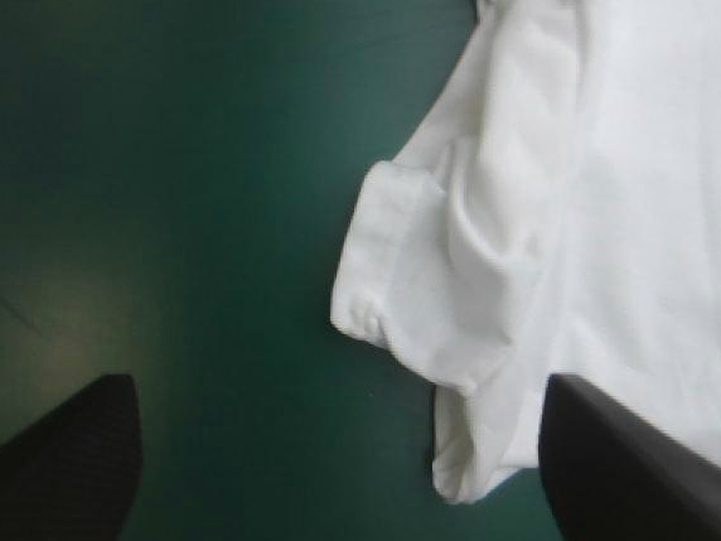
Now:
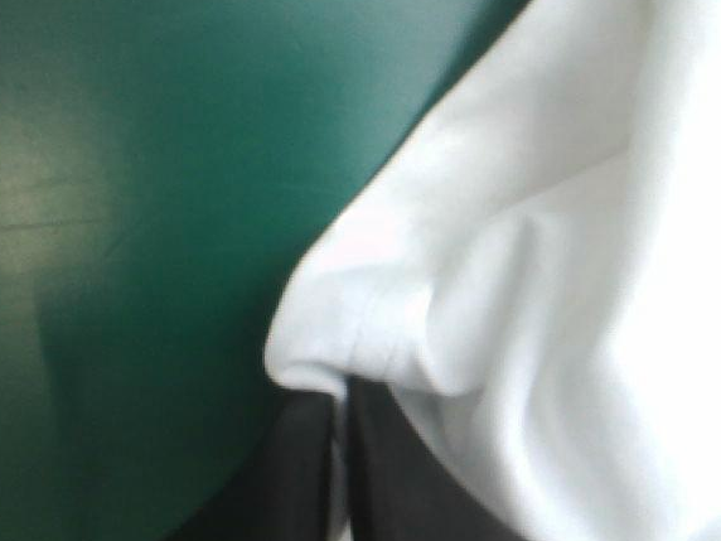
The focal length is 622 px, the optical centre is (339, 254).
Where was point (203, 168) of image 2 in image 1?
[340, 131]
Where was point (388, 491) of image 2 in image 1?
on the gripper
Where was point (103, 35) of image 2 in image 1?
[310, 82]
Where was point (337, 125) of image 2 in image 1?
[392, 117]
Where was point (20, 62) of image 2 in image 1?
[280, 90]
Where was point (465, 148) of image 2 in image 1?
[442, 129]
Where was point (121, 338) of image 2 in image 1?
[298, 200]
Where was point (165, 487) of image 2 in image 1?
[307, 274]
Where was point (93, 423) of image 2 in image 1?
[281, 239]
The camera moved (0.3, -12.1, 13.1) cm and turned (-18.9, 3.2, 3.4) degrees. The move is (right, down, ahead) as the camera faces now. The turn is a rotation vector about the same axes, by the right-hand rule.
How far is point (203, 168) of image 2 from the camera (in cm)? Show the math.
Match in image 1: (340, 131)
Lens distortion: small
Corrected for the turn = (340, 131) rotated by (18.9, -3.2, -3.4) degrees = (288, -105)
Disparity in y = -105 - 168 = -273 px
Pixels from centre = -105 - 254 = -359 px
Depth = (focal length * move down - pixels from centre * move ahead) / disparity = (622 * (-12.1) - (-359) * 13.1) / (-273) = (-7526.2 - (-4702.9)) / (-273) = -2823.3 / (-273) = 10.3 cm
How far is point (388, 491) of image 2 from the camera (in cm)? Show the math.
Match in image 1: it moves with the camera, so can't triangulate
Depth by eye ≈ 7.7 cm
